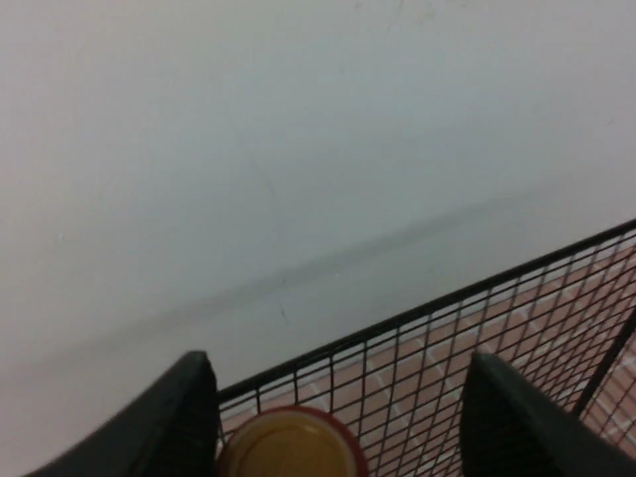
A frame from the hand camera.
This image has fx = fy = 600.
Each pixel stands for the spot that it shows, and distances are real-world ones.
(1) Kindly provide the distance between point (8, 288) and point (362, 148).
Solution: 19.6 cm
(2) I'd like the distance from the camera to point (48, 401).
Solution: 36.4 cm
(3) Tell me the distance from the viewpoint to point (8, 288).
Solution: 29.4 cm
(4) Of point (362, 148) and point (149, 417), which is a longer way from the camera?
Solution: point (362, 148)
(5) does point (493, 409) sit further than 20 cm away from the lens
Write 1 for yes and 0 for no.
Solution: 0
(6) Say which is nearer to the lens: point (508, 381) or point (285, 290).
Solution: point (508, 381)
